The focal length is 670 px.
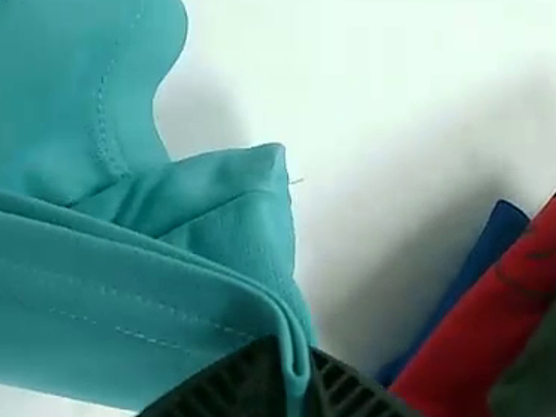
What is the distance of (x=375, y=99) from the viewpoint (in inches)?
9.96

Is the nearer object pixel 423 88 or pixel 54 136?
pixel 54 136

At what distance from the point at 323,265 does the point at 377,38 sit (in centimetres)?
8.8

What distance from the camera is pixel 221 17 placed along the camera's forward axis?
24.3cm

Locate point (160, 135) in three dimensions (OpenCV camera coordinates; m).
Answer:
(-0.039, -0.024, 0.232)

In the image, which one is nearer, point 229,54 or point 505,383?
point 505,383

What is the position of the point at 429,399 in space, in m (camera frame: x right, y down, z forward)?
(0.042, 0.054, 0.183)

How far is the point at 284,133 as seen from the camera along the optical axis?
0.24 meters

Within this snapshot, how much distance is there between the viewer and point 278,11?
0.25 metres

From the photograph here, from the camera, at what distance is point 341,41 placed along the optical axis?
253mm

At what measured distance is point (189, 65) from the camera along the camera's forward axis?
23.8 cm

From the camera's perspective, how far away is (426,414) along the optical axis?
0.18 m

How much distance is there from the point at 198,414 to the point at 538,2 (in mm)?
239

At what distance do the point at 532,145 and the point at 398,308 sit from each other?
88 mm

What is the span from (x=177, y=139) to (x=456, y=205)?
107 mm

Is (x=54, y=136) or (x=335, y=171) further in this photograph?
(x=335, y=171)

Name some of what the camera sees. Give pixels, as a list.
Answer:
- shirt (12,266)

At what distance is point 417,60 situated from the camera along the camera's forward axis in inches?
10.21
